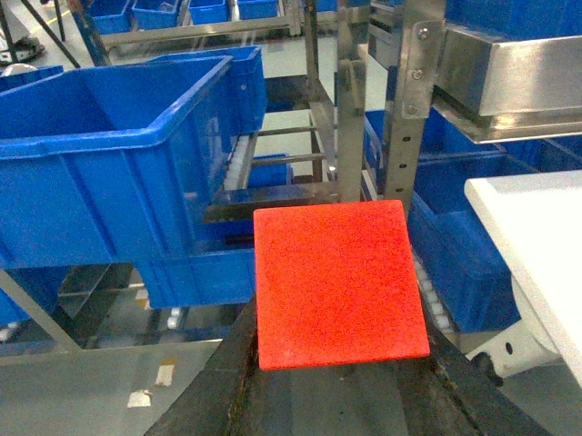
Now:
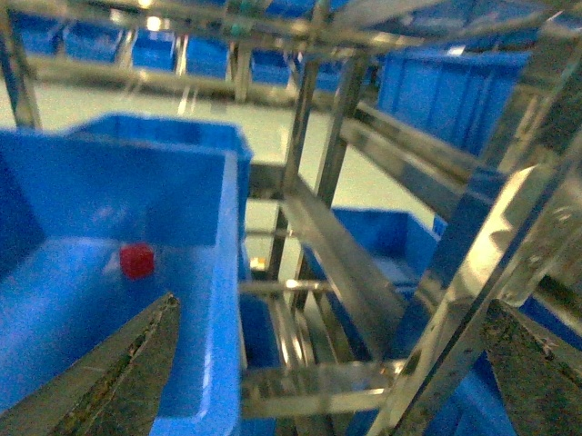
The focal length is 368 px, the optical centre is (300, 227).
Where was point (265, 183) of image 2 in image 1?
[294, 95]
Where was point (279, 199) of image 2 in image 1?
[309, 108]
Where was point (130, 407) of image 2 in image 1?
on the gripper
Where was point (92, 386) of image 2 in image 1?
on the gripper
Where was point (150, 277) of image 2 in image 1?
hidden
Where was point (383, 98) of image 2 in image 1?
out of view
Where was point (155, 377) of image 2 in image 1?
on the gripper
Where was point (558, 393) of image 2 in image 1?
on the gripper
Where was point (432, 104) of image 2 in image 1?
out of view
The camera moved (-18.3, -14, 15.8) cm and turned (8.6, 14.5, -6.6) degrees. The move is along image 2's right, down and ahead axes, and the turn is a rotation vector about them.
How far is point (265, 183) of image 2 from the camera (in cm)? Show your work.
Same point in image 1: (294, 95)
Lens distortion: small
With the camera's turn undone = (294, 95) rotated by (-8.6, -14.5, 6.6) degrees = (213, 146)
Disparity in x = 213 − 265 = -52 px
Pixels from centre = 213 − 300 = -87 px
Depth = (focal length × move right − pixels from centre × move ahead) ÷ disparity = (368 × (-18.3) − (-87) × 15.8) ÷ (-52) = (-6734.4 − (-1374.6)) ÷ (-52) = -5359.8 ÷ (-52) = 103.1 cm
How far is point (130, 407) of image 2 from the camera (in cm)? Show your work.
Same point in image 1: it moves with the camera, so can't triangulate
Depth ≈ 7.6 cm
